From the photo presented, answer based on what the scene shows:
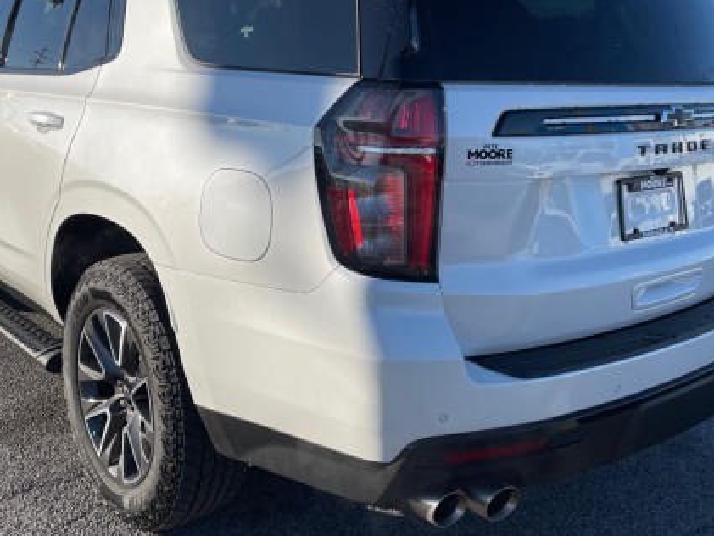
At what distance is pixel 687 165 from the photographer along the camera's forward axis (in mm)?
2622

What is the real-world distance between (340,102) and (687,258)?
1220mm

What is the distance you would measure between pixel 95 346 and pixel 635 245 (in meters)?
1.74

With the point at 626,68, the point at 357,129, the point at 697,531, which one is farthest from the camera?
the point at 697,531

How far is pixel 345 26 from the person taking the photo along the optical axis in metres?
2.19

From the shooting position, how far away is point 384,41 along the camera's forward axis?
6.89ft

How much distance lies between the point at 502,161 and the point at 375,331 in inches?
20.0

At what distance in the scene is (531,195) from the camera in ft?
7.23

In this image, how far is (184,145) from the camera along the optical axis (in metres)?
2.44

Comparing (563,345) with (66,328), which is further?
(66,328)

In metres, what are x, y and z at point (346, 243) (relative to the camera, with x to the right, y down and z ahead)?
(-0.02, -0.06, 2.08)

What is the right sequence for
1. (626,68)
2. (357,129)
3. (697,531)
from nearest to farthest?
(357,129), (626,68), (697,531)

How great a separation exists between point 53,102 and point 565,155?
1.83 meters

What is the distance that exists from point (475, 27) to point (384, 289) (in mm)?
712

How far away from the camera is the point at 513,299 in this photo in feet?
7.21

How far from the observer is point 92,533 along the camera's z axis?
2.87m

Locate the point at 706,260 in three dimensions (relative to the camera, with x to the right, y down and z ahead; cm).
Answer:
(107, -2, 275)

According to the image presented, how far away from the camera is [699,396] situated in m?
2.58

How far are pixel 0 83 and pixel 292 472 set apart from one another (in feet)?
7.03

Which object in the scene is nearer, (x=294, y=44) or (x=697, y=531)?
(x=294, y=44)

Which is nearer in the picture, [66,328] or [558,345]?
[558,345]

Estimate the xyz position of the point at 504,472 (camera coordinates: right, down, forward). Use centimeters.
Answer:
(37, 50, 224)

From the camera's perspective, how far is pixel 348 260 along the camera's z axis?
2.07 metres
